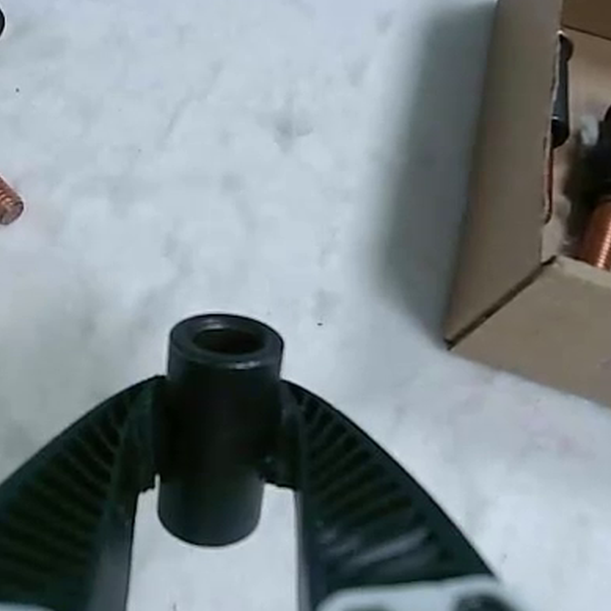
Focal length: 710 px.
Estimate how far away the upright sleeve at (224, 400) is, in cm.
12.9
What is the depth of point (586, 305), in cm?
16.0
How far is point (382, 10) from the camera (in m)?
0.251
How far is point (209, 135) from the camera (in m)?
0.218
